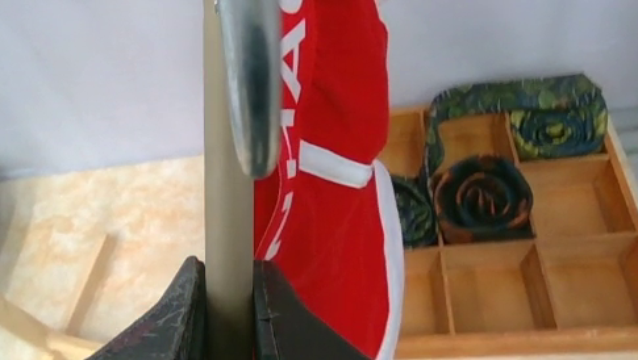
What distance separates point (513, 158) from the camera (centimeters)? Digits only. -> 58.0
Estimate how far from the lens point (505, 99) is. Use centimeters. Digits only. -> 60.4
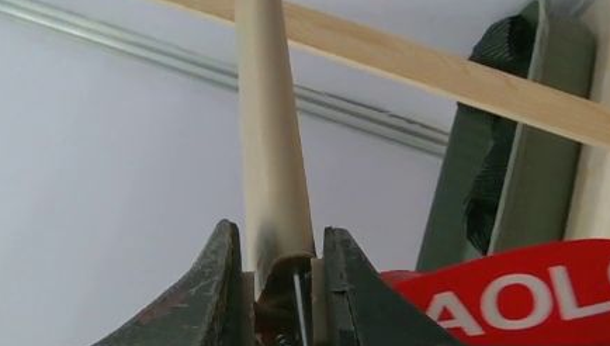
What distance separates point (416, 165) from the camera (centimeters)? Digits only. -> 94.9
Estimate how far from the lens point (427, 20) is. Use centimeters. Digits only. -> 72.7
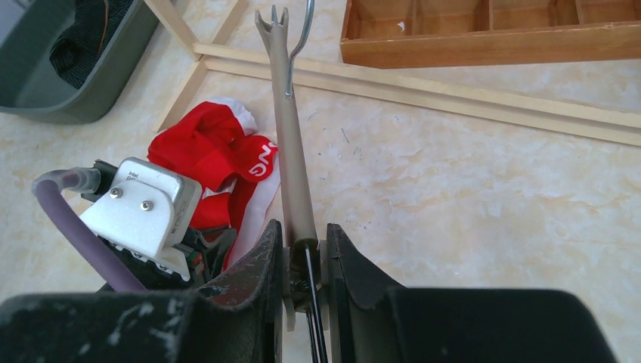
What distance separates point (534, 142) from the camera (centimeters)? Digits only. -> 34.8
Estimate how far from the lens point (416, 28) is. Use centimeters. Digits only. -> 41.4
